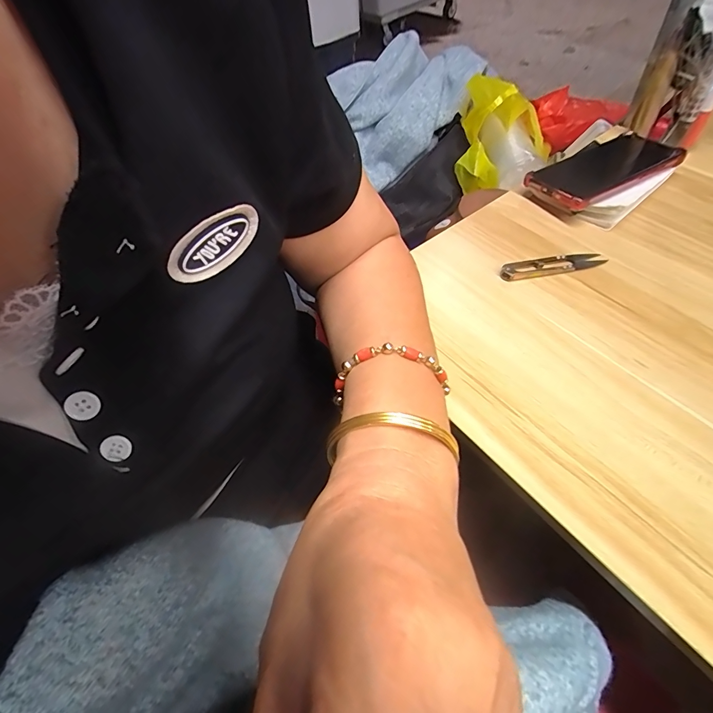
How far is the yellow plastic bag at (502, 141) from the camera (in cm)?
58.4
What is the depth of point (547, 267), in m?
0.38
